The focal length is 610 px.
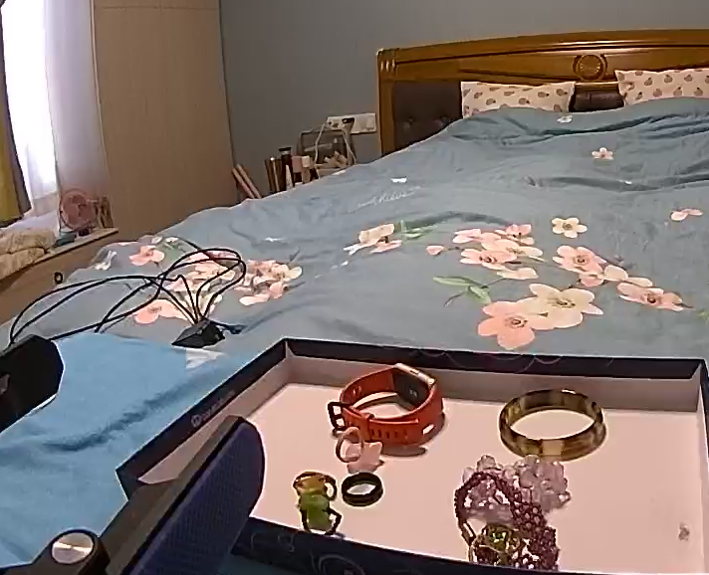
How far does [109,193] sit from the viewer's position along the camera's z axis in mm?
2528

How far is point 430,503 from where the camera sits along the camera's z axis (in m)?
0.304

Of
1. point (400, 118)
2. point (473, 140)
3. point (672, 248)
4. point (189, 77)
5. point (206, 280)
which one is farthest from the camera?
point (189, 77)

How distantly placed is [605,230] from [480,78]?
59.40 inches

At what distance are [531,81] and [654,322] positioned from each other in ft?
5.991

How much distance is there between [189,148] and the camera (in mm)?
2914

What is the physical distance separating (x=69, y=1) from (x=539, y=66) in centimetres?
208.7

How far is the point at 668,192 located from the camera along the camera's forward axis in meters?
1.248

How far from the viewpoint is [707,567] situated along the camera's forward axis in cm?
21.2

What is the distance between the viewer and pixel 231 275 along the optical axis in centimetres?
113.5

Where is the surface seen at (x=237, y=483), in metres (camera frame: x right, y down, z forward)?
(-0.023, 0.036, 0.109)

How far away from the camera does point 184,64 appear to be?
2.797 m

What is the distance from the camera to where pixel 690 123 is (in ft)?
5.451

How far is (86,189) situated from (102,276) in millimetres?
1691

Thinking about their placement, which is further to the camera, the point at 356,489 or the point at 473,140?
the point at 473,140

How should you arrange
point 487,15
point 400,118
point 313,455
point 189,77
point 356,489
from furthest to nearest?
point 189,77
point 400,118
point 487,15
point 313,455
point 356,489

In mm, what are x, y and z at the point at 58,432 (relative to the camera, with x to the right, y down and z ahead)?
(-229, 108, 416)

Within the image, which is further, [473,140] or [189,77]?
[189,77]

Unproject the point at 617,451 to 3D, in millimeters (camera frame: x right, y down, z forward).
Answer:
(143, 95, 312)

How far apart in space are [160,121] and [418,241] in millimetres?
2219

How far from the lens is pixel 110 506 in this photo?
33.4 cm

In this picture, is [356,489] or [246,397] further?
[246,397]

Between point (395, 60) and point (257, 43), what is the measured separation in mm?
822
